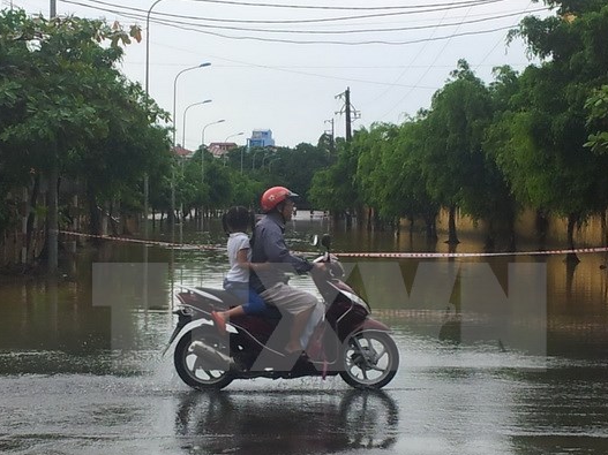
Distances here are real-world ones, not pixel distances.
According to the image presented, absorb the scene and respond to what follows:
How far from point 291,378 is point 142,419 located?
1.61 metres

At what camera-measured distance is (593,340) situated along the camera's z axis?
1145 cm

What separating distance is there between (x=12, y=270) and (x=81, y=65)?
507 centimetres

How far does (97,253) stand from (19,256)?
30.4ft

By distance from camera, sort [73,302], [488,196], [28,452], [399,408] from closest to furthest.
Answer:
[28,452] < [399,408] < [73,302] < [488,196]

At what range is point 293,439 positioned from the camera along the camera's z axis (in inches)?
259

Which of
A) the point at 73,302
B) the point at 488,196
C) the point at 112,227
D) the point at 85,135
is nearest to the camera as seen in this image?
the point at 73,302

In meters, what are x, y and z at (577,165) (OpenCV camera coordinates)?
(6.64, -1.51, 21.68)

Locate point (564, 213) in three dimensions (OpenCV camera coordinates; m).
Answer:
(7.63, -0.41, 26.16)

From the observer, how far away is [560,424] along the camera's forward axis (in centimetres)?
704

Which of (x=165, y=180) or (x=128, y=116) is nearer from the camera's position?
(x=128, y=116)

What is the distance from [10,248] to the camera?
22236 mm

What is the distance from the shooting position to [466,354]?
33.8 feet

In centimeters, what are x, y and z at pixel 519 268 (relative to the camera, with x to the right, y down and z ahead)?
(605, 117, 2510)

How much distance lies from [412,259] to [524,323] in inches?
621

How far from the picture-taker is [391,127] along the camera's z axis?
5602 centimetres

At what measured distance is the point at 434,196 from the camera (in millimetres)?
36773

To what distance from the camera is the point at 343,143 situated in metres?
73.0

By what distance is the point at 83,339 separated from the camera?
11.2 m

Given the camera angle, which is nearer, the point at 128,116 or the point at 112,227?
the point at 128,116

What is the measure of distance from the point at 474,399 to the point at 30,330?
21.5 feet

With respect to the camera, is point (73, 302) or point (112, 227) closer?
point (73, 302)

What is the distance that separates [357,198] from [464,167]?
123 ft
